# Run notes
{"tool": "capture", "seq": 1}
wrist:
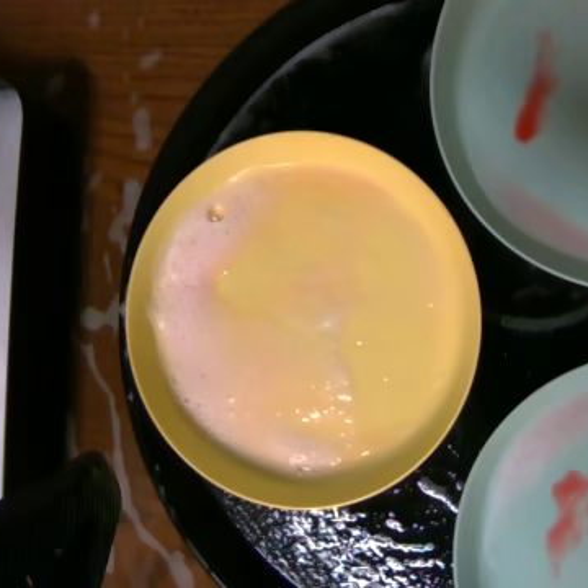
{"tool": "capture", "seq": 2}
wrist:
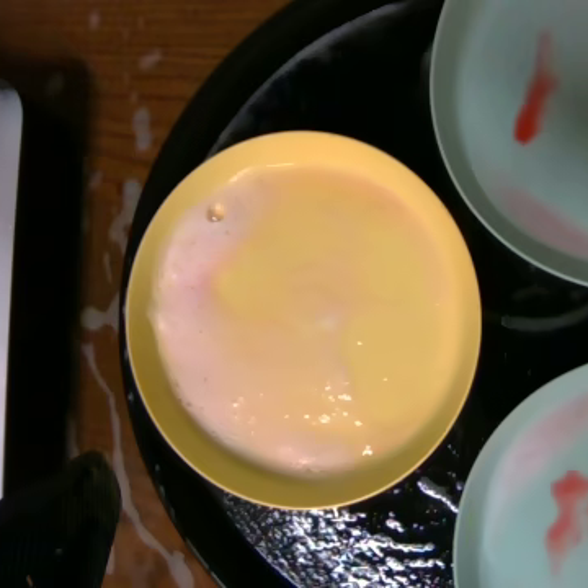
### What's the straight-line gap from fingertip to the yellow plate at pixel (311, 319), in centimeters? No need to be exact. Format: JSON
{"estimate_cm": 18}

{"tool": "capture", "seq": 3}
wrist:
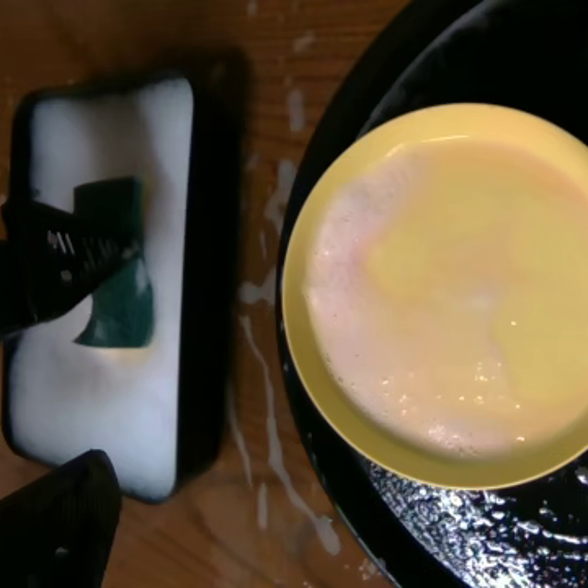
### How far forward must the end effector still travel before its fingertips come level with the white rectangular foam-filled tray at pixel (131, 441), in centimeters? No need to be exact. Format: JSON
{"estimate_cm": 20}

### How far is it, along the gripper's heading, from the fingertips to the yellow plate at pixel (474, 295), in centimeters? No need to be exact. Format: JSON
{"estimate_cm": 17}

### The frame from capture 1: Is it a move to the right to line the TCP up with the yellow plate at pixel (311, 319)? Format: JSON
{"estimate": false}

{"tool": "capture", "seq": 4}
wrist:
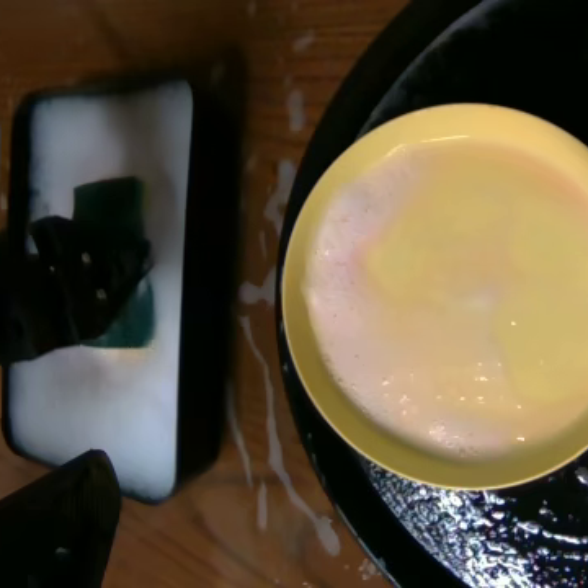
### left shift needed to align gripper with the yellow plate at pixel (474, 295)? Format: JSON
{"estimate": false}

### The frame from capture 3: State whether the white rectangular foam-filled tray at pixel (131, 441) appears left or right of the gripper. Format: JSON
{"estimate": "left"}

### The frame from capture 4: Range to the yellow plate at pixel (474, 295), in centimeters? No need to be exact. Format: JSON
{"estimate_cm": 26}

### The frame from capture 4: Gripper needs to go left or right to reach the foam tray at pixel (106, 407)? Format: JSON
{"estimate": "left"}

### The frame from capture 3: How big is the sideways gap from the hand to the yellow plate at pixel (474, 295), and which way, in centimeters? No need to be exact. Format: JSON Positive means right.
{"right_cm": 5}

